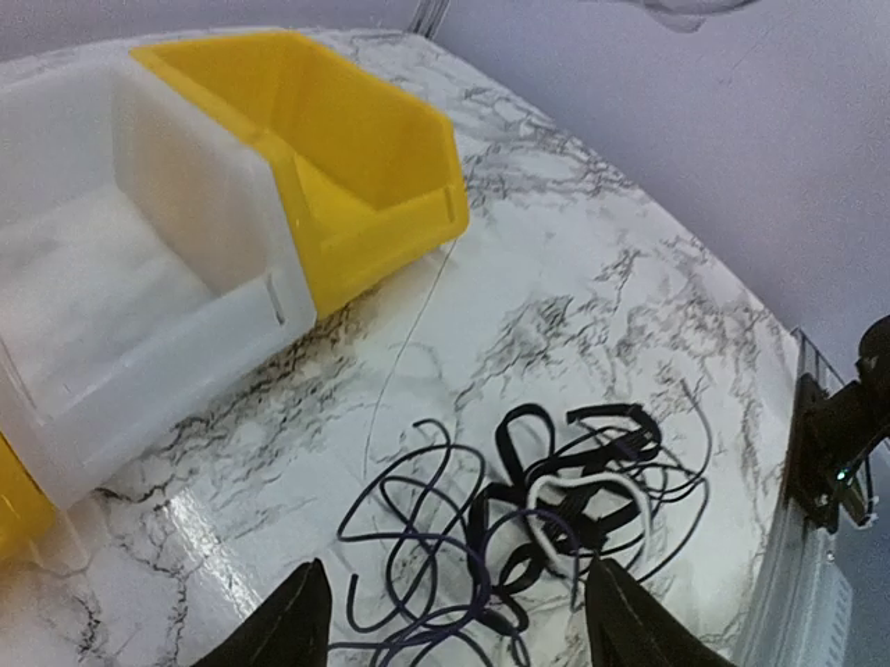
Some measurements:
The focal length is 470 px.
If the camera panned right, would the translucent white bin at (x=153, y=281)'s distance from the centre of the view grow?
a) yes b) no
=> a)
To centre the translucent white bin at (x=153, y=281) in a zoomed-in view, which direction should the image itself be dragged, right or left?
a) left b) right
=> b)
